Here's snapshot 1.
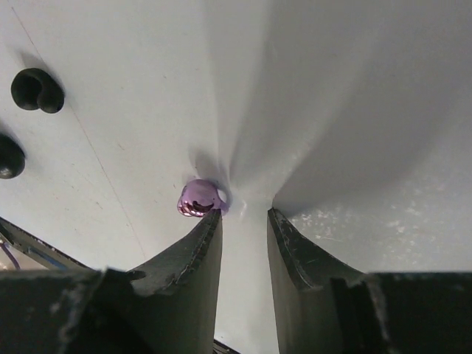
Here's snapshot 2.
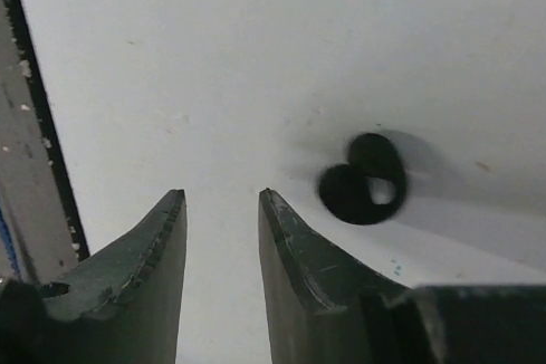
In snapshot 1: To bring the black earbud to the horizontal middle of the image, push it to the right.
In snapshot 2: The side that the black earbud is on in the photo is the right.
